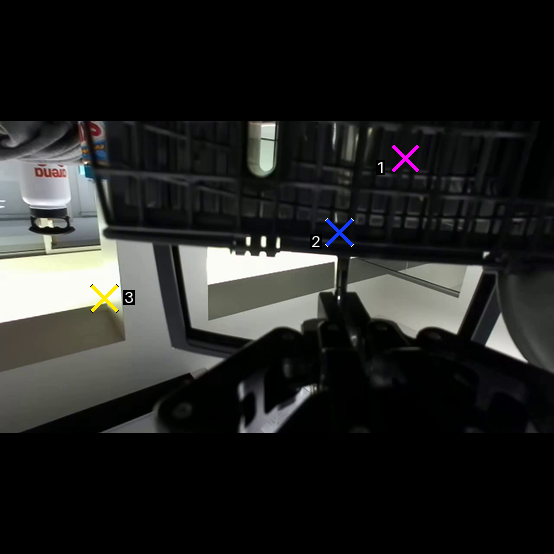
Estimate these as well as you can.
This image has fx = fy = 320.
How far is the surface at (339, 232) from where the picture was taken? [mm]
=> 127 millimeters.
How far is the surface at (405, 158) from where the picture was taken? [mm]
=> 119 millimeters.
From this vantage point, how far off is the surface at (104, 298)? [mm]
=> 2487 millimeters.
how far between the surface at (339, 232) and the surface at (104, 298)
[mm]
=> 2748 millimeters.
